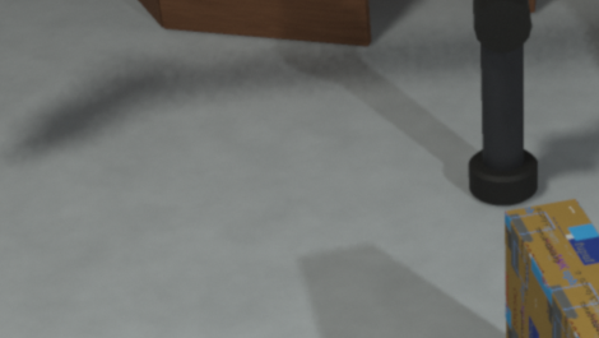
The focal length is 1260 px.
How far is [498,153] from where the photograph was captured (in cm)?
124.9

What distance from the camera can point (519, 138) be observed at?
1246mm

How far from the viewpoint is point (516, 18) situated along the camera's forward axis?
3.810 feet

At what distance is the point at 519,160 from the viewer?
125.9 cm

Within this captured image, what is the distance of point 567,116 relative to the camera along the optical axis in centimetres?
141.1
